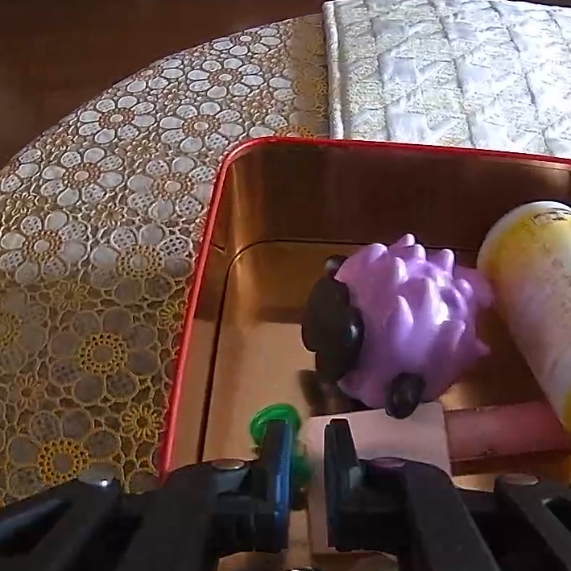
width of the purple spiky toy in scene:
5 centimeters
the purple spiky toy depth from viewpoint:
17 centimeters
